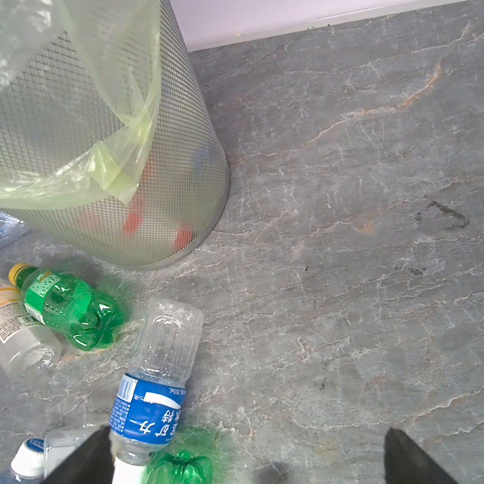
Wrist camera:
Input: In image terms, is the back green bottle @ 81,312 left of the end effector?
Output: yes
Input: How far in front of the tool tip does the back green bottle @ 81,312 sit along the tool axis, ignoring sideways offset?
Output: Around 22.1 cm to go.
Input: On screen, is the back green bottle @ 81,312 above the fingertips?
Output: Yes.
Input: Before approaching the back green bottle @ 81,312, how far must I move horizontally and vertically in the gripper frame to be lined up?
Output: It's 17.4 cm to the left and 10.3 cm down.
